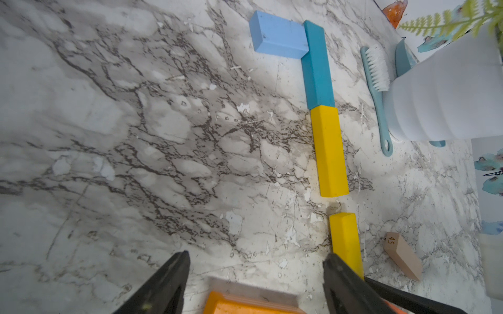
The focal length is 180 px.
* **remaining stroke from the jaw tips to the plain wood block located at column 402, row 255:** 9 cm
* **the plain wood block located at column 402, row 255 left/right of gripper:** Right
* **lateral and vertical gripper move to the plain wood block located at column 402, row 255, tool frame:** Right by 19 cm, down by 12 cm
